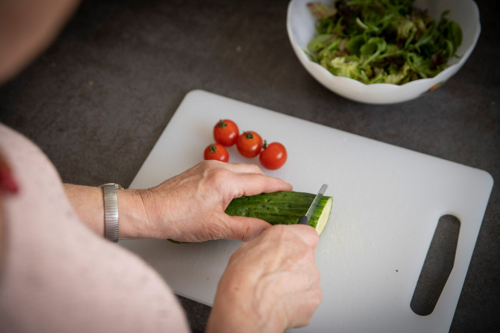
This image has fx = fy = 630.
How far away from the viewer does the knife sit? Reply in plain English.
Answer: The z-distance from the camera to the knife is 25.3 inches.
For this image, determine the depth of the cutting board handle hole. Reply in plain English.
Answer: The camera depth at the cutting board handle hole is 26.9 inches.
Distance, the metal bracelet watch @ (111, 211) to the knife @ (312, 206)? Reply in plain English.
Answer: The segment joining the metal bracelet watch @ (111, 211) and the knife @ (312, 206) has a length of 7.9 inches.
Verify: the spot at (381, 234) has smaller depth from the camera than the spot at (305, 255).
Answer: no
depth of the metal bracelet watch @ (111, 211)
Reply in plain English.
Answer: The distance between the lens and the metal bracelet watch @ (111, 211) is 24.2 inches.
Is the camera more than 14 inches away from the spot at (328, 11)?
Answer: yes
